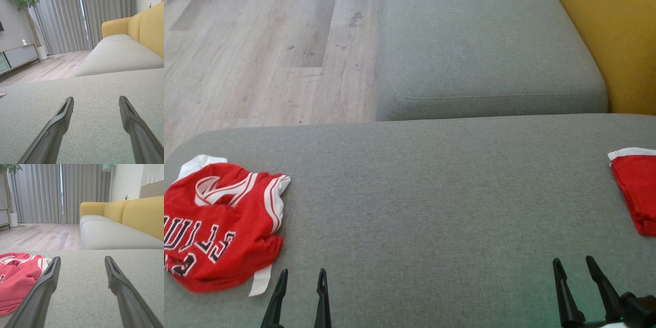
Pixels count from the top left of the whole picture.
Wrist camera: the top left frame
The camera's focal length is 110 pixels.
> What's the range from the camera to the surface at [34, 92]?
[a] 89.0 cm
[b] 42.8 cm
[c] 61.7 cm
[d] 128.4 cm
b
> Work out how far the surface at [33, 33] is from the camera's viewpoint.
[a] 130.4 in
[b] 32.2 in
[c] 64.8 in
a
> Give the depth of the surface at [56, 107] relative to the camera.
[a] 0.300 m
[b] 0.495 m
a
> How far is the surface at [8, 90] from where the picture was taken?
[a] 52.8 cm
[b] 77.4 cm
a
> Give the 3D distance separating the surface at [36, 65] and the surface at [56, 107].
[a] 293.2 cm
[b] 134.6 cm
a
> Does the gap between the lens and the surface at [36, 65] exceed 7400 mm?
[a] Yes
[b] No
b
